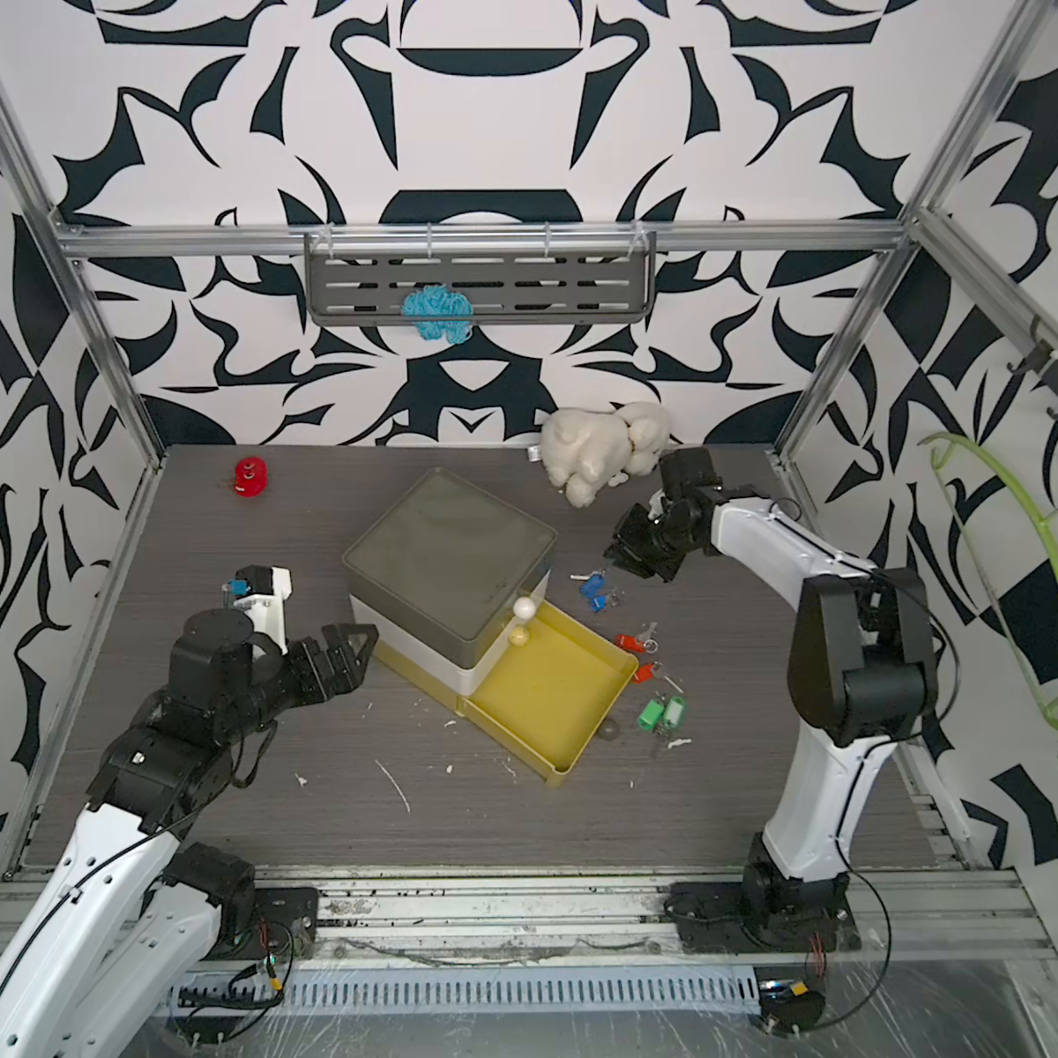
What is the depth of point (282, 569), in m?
0.69
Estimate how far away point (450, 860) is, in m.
0.80
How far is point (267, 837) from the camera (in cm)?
82.4
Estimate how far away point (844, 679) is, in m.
0.53
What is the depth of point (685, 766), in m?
0.88
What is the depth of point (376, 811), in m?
0.84
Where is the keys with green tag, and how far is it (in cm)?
(653, 710), 91.4 cm
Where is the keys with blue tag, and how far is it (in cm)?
(592, 584), 104.9 cm
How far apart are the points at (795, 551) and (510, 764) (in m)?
0.46
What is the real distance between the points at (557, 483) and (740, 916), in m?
0.67
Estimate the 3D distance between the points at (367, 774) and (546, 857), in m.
0.24
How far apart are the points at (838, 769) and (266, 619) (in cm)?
53.3
